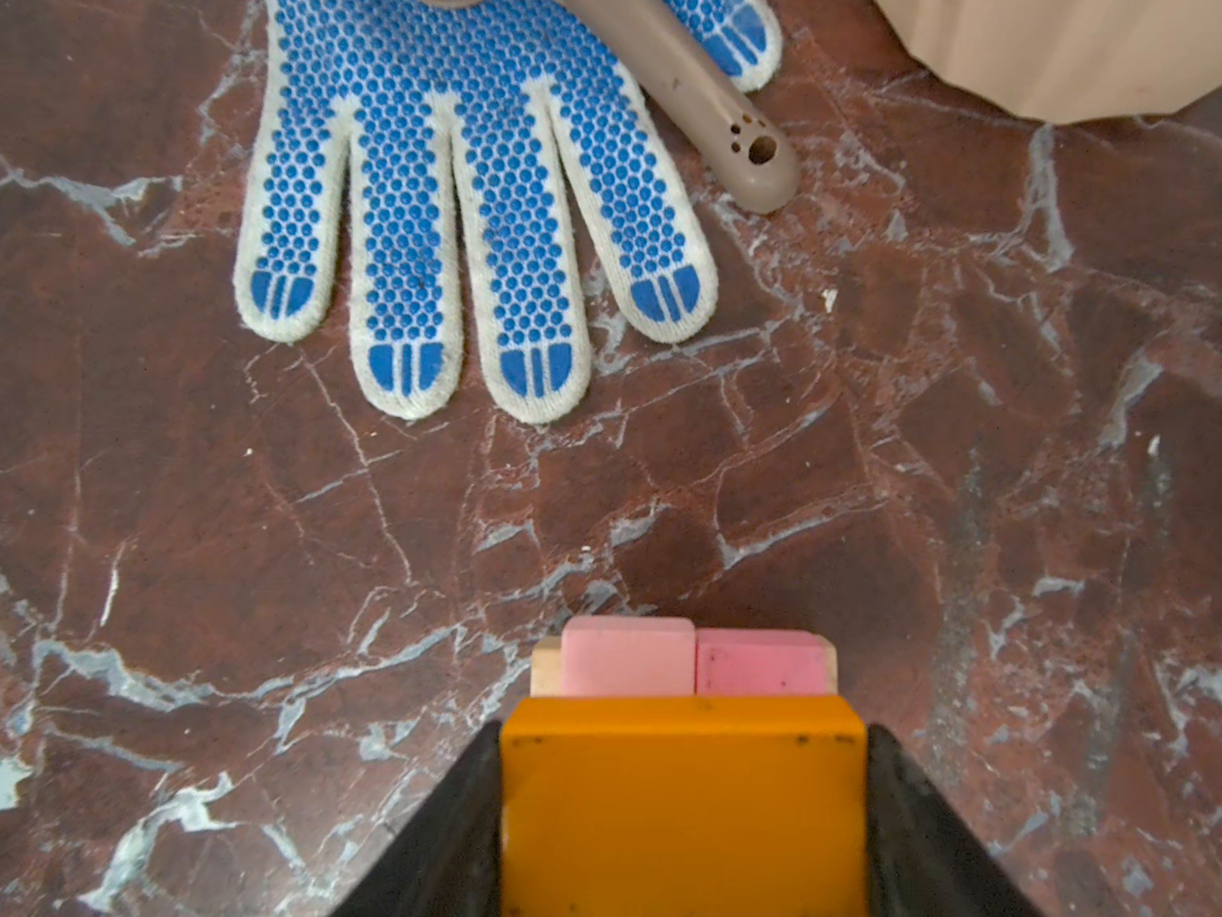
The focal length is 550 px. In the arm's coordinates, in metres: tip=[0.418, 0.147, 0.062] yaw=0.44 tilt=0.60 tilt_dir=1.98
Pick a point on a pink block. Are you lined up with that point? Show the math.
Pink block: at (625, 656)
Where the gripper would land if lowered straight down: (671, 750)
Gap right in the image ~ -0.009 m
Gap up in the image ~ 0.009 m
Image right, in the arm's axes = (cos(yaw), sin(yaw)) = (cos(0.44), sin(0.44)) = (0.905, 0.426)
Image up, in the arm's axes = (-sin(yaw), cos(yaw)) = (-0.426, 0.905)
Move = gap right * image right + gap up * image up = -0.009 * (0.905, 0.426) + 0.009 * (-0.426, 0.905) = (-0.012, 0.004) m
Goal = tip + move = (0.418, 0.147) + (-0.012, 0.004) = (0.406, 0.151) m
Distance to move = sqrt((-0.012)**2 + 0.004**2) = 0.013 m
Lined up (within 0.02 m)? 0.013 < 0.02, so yes
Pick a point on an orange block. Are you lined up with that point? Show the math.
Orange block: at (689, 807)
Where the gripper would land if lowered straight down: (671, 750)
Gap right in the image ~ 0.003 m
Gap up in the image ~ -0.005 m
Image right, in the arm's axes = (cos(yaw), sin(yaw)) = (cos(0.44), sin(0.44)) = (0.905, 0.426)
Image up, in the arm's axes = (-sin(yaw), cos(yaw)) = (-0.426, 0.905)
Move = gap right * image right + gap up * image up = 0.003 * (0.905, 0.426) + (-0.005) * (-0.426, 0.905) = (0.005, -0.003) m
Goal = tip + move = (0.418, 0.147) + (0.005, -0.003) = (0.423, 0.144) m
Distance to move = sqrt(0.005**2 + (-0.003)**2) = 0.006 m
Lined up (within 0.02 m)? 0.006 < 0.02, so yes
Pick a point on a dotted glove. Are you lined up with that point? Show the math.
Dotted glove: at (458, 98)
Where the gripper would land if lowered straight down: (671, 750)
Gap right in the image ~ -0.059 m
Gap up in the image ~ 0.147 m
Image right, in the arm's axes = (cos(yaw), sin(yaw)) = (cos(0.44), sin(0.44)) = (0.905, 0.426)
Image up, in the arm's axes = (-sin(yaw), cos(yaw)) = (-0.426, 0.905)
Move = gap right * image right + gap up * image up = -0.059 * (0.905, 0.426) + 0.147 * (-0.426, 0.905) = (-0.116, 0.108) m
Goal = tip + move = (0.418, 0.147) + (-0.116, 0.108) = (0.302, 0.255) m
Distance to move = sqrt((-0.116)**2 + 0.108**2) = 0.158 m
Lined up (within 0.02 m)? 0.158 >= 0.02, so no
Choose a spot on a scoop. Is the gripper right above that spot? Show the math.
Scoop: at (646, 47)
Where the gripper would land if lowered straight down: (671, 750)
Gap right in the image ~ -0.005 m
Gap up in the image ~ 0.158 m
Image right, in the arm's axes = (cos(yaw), sin(yaw)) = (cos(0.44), sin(0.44)) = (0.905, 0.426)
Image up, in the arm's axes = (-sin(yaw), cos(yaw)) = (-0.426, 0.905)
Move = gap right * image right + gap up * image up = -0.005 * (0.905, 0.426) + 0.158 * (-0.426, 0.905) = (-0.072, 0.141) m
Goal = tip + move = (0.418, 0.147) + (-0.072, 0.141) = (0.346, 0.288) m
Distance to move = sqrt((-0.072)**2 + 0.141**2) = 0.158 m
Lined up (within 0.02 m)? 0.158 >= 0.02, so no
